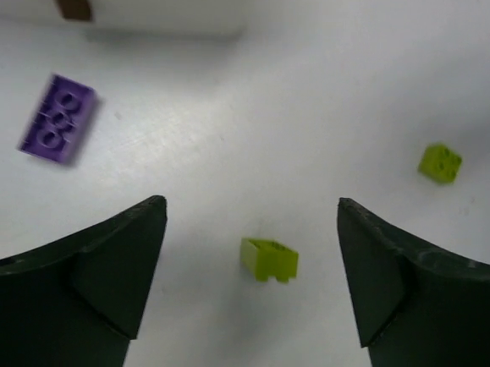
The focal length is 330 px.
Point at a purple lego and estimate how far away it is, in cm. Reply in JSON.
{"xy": [52, 138], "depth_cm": 25.3}
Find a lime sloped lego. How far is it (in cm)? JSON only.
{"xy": [440, 163], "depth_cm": 33.1}
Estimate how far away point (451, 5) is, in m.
0.374
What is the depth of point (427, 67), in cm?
36.0
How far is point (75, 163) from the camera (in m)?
0.269
